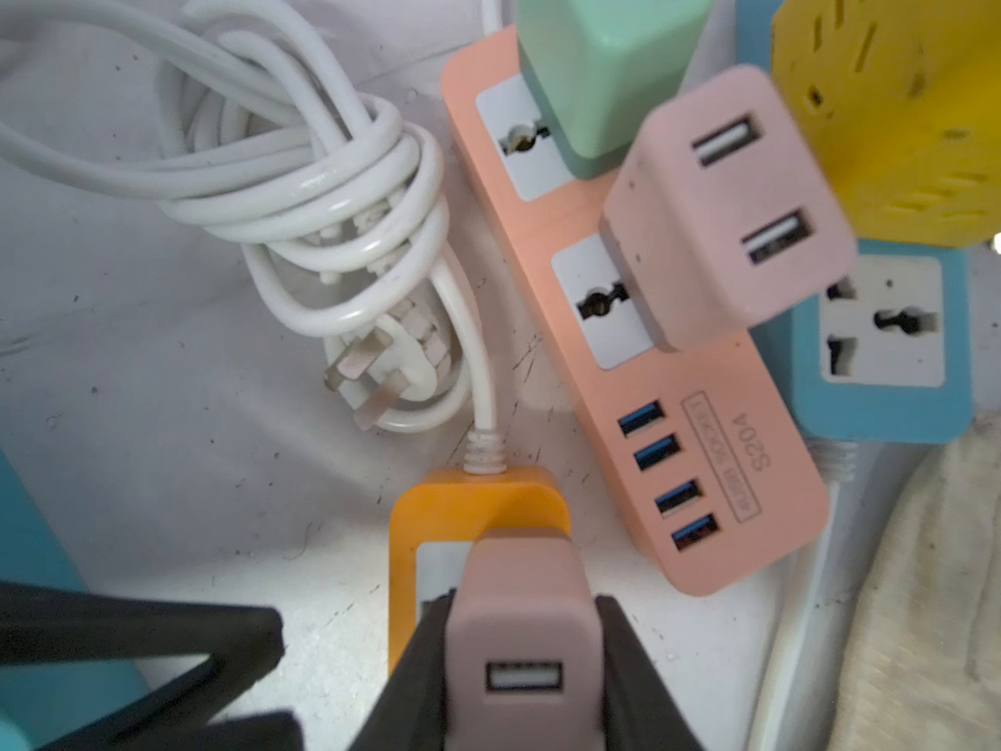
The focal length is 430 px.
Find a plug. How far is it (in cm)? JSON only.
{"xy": [726, 231], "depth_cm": 7.5}
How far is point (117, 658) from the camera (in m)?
0.09
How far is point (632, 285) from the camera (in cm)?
11.6
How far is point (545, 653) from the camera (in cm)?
6.8
